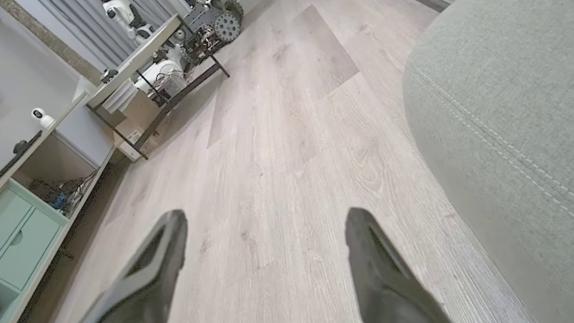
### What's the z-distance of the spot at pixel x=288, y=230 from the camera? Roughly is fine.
The distance from the camera to the spot at pixel x=288, y=230 is 0.99 m.

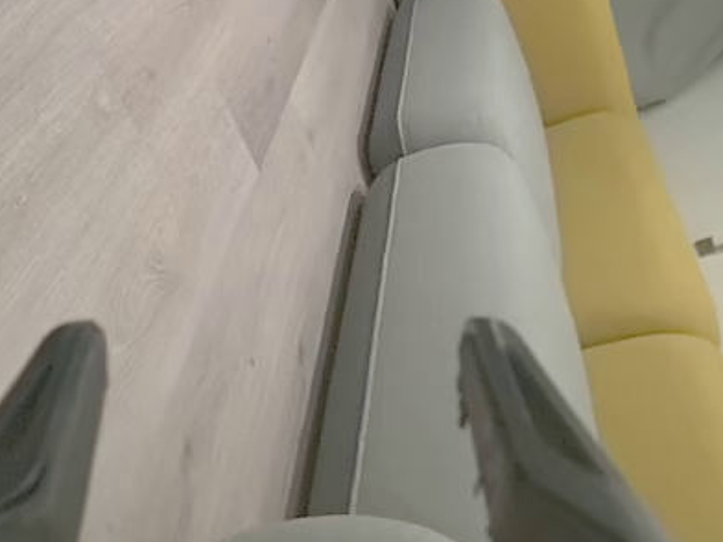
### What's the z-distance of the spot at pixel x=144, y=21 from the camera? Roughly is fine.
The distance from the camera to the spot at pixel x=144, y=21 is 1.19 m.

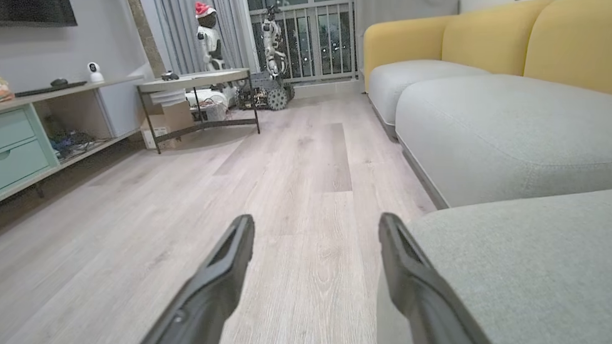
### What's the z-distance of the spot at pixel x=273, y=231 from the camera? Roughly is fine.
The distance from the camera to the spot at pixel x=273, y=231 is 1.11 m.

